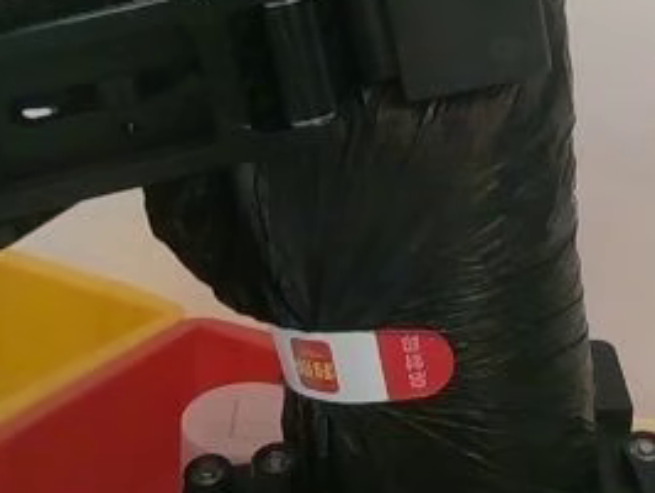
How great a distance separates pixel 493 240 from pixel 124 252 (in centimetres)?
47.5

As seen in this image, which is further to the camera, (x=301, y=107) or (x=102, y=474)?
(x=102, y=474)

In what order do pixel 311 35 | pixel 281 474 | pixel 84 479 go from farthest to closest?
pixel 84 479 > pixel 281 474 > pixel 311 35

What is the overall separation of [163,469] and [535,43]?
0.363m

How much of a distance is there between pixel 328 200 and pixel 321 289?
0.040 ft

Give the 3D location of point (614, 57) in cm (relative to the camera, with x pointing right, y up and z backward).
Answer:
(12.3, 8.1, -40.4)

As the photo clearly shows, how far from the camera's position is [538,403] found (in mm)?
127

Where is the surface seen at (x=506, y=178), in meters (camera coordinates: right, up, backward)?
(0.022, 0.008, -0.116)

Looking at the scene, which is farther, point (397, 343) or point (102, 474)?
point (102, 474)

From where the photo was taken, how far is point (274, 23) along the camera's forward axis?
0.106 meters

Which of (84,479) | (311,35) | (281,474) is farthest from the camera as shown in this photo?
(84,479)

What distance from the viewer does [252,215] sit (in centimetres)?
12.4

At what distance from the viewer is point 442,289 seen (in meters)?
0.119

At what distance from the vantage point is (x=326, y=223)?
0.390 ft

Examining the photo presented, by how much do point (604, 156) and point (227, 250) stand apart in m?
0.325

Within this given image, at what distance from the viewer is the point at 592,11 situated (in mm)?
401

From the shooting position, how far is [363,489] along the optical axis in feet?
0.443

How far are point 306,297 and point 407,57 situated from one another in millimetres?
34

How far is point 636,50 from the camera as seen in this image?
397 mm

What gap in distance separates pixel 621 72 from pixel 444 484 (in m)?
0.313

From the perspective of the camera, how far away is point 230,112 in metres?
0.112

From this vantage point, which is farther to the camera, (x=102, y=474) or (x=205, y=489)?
(x=102, y=474)

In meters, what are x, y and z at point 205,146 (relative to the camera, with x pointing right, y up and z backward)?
(-0.014, 0.012, -0.114)
